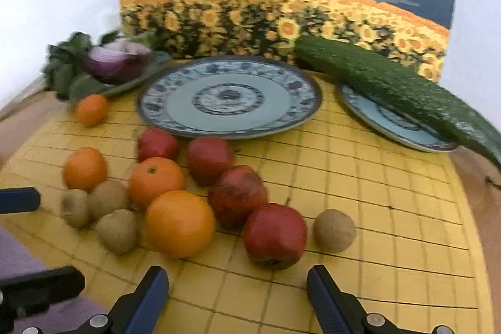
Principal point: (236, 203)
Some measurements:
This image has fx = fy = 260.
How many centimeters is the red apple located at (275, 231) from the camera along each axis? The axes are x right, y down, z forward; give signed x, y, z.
(1.6, 1.2, 11.1)
